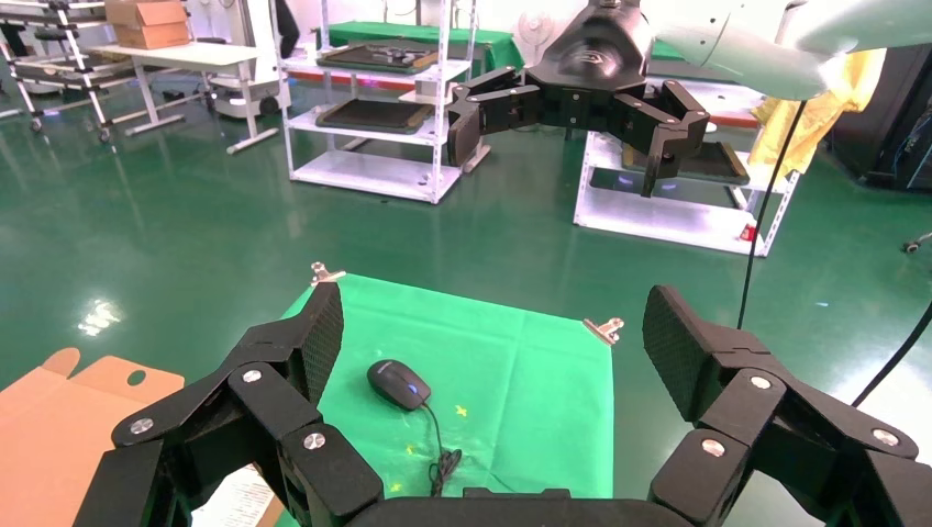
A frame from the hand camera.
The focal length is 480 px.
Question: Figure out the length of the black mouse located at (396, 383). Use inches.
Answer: I'd guess 3.8in.

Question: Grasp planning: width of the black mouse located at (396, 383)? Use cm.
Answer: Somewhere near 5.7cm.

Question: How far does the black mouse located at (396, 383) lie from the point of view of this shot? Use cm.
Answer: Approximately 72.2cm.

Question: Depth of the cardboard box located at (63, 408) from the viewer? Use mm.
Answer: The depth is 664mm.

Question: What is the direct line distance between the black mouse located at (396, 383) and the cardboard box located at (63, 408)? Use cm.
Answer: My estimate is 46.4cm.

